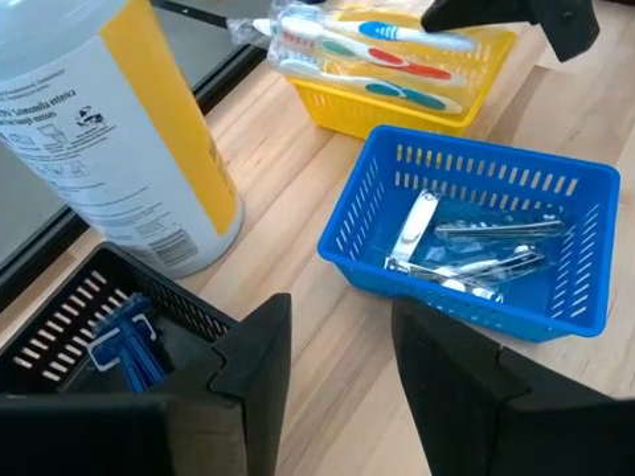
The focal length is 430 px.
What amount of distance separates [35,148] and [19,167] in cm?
191.9

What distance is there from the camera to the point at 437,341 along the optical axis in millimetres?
78

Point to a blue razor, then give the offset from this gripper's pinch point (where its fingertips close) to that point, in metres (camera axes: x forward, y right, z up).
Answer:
(130,347), offset (0.169, -0.131, -0.052)

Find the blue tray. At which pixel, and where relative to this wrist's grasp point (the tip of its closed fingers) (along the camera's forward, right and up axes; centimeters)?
[475,245], offset (18.8, 10.2, 1.5)

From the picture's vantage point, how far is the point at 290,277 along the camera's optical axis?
1.030 feet

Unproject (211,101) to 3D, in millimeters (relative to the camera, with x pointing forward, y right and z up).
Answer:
(425, -106, 137)

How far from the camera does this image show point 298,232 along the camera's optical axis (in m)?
0.33

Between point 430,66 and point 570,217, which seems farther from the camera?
point 430,66

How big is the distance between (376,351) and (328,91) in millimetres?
197

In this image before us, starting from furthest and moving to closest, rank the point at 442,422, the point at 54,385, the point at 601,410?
1. the point at 54,385
2. the point at 442,422
3. the point at 601,410

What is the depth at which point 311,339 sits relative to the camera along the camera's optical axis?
0.938ft

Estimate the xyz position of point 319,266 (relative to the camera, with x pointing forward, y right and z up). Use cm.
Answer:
(31.5, 0.1, -2.1)

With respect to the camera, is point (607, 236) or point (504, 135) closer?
point (607, 236)

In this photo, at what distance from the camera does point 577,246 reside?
0.867ft

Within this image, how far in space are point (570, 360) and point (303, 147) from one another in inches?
10.10

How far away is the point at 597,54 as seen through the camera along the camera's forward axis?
39.2cm

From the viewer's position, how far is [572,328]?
8.30 inches

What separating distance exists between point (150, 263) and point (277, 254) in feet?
0.30

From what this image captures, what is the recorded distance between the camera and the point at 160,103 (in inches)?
8.78
